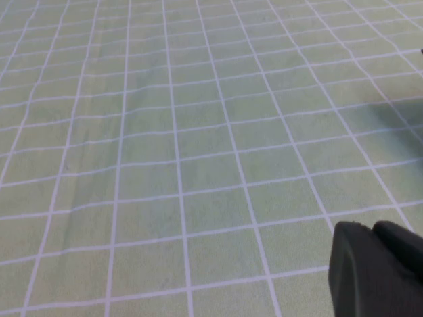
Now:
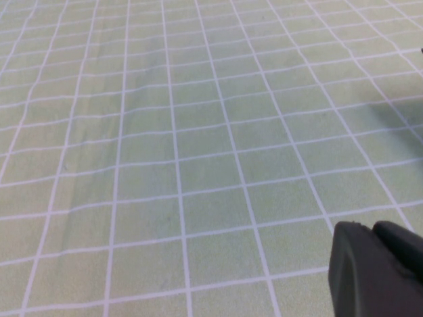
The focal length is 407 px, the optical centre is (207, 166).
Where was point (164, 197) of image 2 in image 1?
[165, 196]
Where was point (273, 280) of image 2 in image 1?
[273, 279]
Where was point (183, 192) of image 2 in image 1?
[183, 191]
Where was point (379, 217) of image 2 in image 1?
[379, 217]
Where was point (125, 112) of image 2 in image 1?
[126, 112]
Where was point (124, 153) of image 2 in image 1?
[126, 152]
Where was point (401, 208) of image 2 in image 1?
[401, 208]
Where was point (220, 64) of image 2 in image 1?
[221, 65]
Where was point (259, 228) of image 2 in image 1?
[260, 228]
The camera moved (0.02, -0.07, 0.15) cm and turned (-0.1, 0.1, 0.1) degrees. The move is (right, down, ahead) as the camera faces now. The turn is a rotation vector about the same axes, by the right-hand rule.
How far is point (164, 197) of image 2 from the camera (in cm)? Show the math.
Match in image 1: (165, 196)
Lens distortion: small
With the camera's turn undone = (165, 196) rotated by (0.1, -0.1, -0.1) degrees = (164, 195)
Shift in y = 195 - 197 = -2 px, too small to triangulate
Depth by eye ≈ 30.3 cm
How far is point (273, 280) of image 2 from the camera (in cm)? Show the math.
Match in image 1: (273, 279)
Lens distortion: small
With the camera's turn undone = (273, 279) rotated by (0.1, -0.1, -0.1) degrees = (272, 278)
Shift in y = 278 - 280 = -2 px, too small to triangulate
Depth by eye ≈ 24.1 cm
